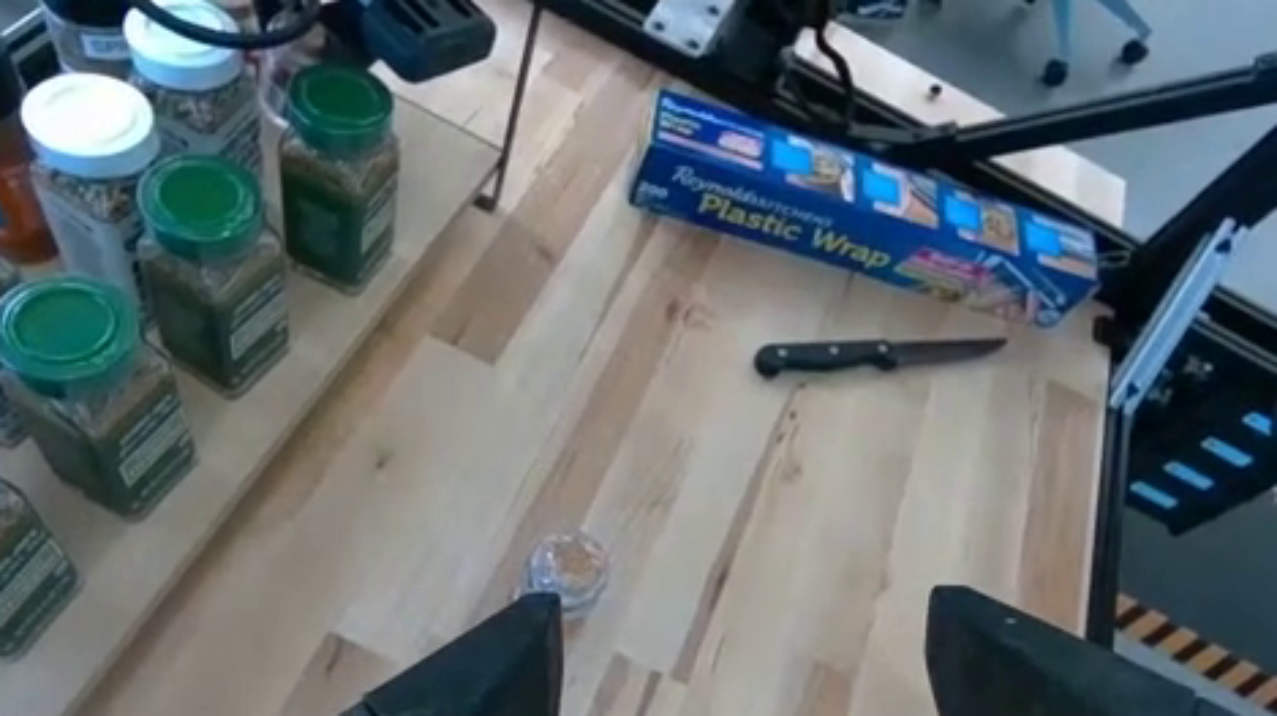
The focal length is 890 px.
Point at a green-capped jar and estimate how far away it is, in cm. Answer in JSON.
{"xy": [91, 385], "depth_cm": 29.7}
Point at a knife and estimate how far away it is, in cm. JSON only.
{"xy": [818, 358], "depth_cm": 59.0}
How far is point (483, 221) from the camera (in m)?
0.572
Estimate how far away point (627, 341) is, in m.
0.561
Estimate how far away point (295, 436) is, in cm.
46.5
